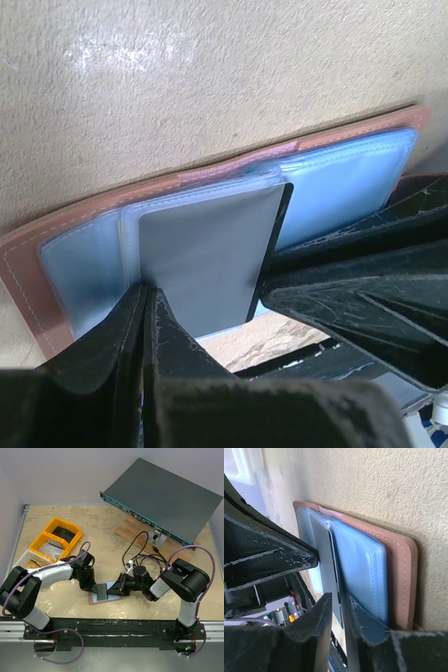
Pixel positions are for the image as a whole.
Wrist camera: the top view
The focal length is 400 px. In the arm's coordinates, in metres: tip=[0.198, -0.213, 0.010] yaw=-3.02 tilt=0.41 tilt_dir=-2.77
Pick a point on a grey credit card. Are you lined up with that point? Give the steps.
Grey credit card: at (204, 257)
Spot straight below the gripper: (139, 279)
Error right in the picture ≈ 0.023 m
Error up in the picture ≈ 0.011 m
Picture right, in the arm's axes = (cos(yaw), sin(yaw)) = (cos(-3.02), sin(-3.02)) = (-0.993, -0.121)
Picture up, in the arm's axes = (-sin(yaw), cos(yaw)) = (0.121, -0.993)
Move = error right × picture right + error up × picture up = 0.023 × (-0.993, -0.121) + 0.011 × (0.121, -0.993) = (-0.022, -0.014) m
Target = tip + move = (0.198, -0.213) + (-0.022, -0.014) = (0.176, -0.227) m
Length of the move = √((-0.022)² + (-0.014)²) = 0.026 m
Lined up (within 0.02 m)? 0.026 ≥ 0.02, so no
